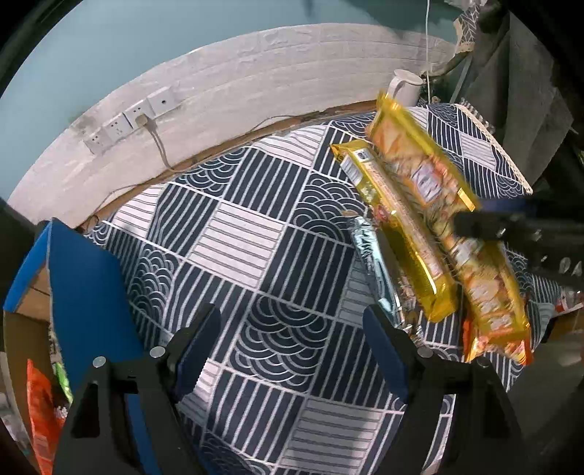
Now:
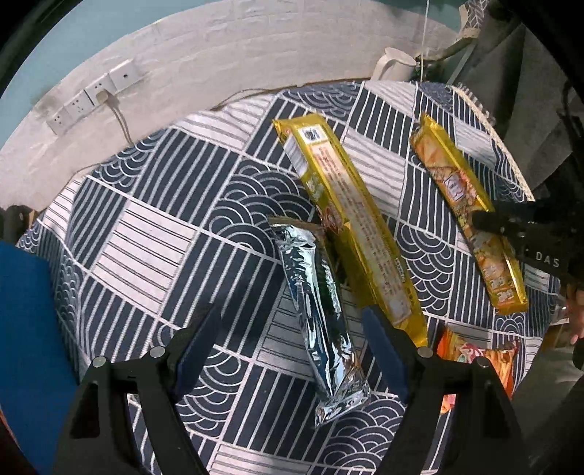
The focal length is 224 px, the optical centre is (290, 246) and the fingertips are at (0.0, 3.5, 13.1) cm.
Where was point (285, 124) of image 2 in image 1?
[341, 147]
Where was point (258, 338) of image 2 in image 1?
[338, 301]
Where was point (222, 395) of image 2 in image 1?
[312, 350]
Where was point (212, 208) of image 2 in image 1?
[294, 208]
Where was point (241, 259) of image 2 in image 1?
[321, 245]
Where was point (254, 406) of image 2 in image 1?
[337, 358]
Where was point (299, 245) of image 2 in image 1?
[365, 228]
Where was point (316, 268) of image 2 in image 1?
[379, 244]
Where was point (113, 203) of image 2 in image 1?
[204, 204]
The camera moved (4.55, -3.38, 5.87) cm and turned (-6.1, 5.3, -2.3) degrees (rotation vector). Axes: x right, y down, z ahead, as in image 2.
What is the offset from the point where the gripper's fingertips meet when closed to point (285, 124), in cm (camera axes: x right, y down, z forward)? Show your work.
In image 1: (341, 147)
Lens distortion: too large to triangulate
Depth by eye ≈ 16.3 cm
Right of the camera ≈ -0.4 cm
Down from the camera ≈ -9.9 cm
Offset = (right, down, depth) - fingertips = (-0.4, -9.9, 16.3) - (0.0, 3.5, 13.1) = (-0.4, -13.4, 3.2) cm
Would the fingertips close on that exact spot? no
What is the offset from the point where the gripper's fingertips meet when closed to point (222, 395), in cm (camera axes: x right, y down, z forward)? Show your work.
In image 1: (312, 350)
Lens distortion: too large to triangulate
Depth by eye ≈ 12.6 cm
Right of the camera ≈ -4.7 cm
Down from the camera ≈ 10.3 cm
Offset = (right, down, depth) - fingertips = (-4.7, 10.3, 12.6) - (0.0, 3.5, 13.1) = (-4.7, 6.8, -0.5) cm
Would the fingertips close on that exact spot? no
